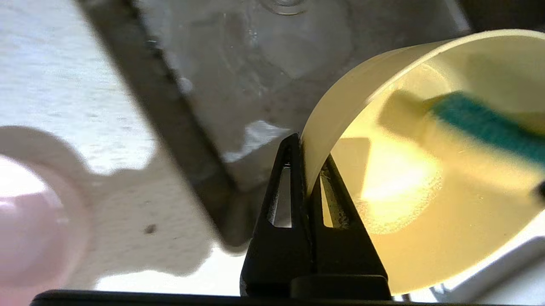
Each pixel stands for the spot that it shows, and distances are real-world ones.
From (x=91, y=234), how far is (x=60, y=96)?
0.11 meters

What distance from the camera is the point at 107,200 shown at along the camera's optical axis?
22.1 cm

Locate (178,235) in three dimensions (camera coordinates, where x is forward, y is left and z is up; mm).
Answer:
(229, 79, -65)

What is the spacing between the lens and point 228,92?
44.9 centimetres

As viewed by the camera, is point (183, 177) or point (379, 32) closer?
point (183, 177)

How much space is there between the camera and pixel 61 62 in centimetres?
21.7

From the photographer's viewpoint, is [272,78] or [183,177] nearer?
[183,177]

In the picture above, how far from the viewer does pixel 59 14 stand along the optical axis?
0.713ft

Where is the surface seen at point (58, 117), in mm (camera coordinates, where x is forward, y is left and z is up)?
(216, 169, 31)

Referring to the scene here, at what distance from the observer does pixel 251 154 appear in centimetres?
44.9

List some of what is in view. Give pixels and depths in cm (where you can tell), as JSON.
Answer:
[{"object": "pink bowl", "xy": [26, 238], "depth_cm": 20.8}, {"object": "yellow bowl", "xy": [425, 220]}]

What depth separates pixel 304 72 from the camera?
46.3 centimetres

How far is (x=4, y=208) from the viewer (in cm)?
20.5

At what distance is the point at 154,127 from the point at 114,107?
3.5cm

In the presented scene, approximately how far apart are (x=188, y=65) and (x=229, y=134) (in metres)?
0.13

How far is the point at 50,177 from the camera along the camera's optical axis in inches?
8.05

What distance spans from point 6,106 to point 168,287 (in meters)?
0.19

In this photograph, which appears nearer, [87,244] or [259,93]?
[87,244]
